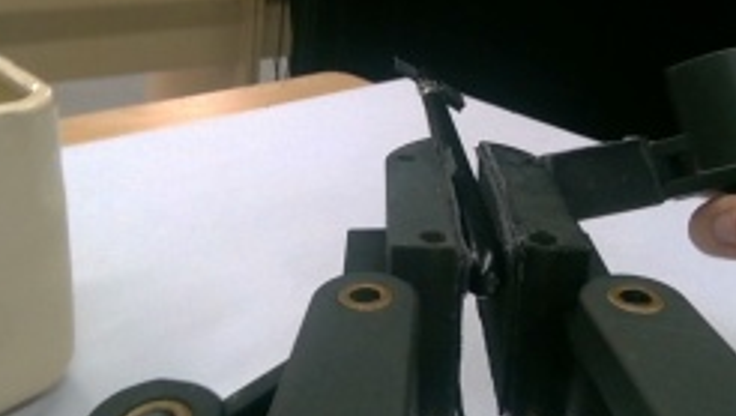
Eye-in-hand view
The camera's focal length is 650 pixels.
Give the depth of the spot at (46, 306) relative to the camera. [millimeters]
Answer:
216 mm
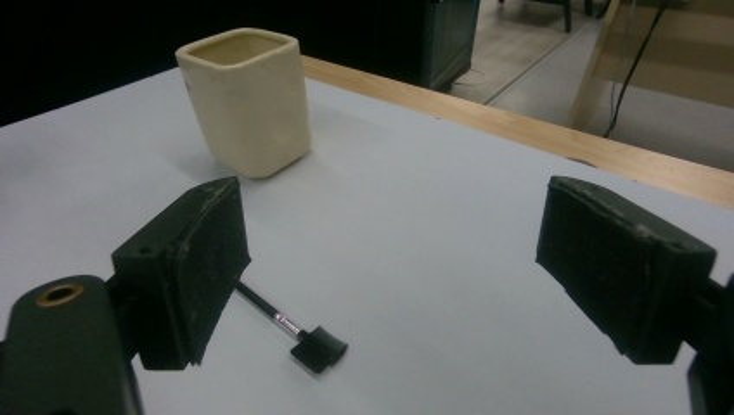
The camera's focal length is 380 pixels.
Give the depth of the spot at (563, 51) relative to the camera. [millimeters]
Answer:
2583 mm
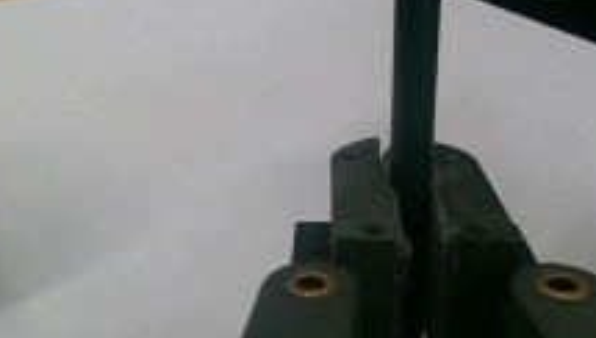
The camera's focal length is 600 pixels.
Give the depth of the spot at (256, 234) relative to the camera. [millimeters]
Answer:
254 mm
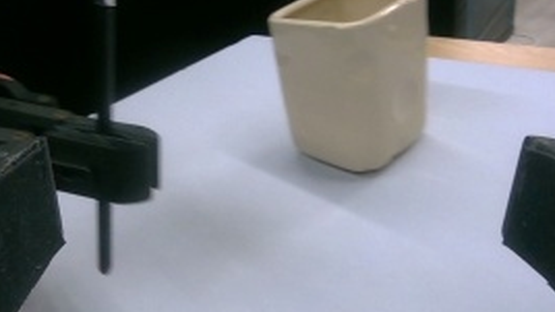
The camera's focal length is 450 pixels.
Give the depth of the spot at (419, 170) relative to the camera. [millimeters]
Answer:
313 mm
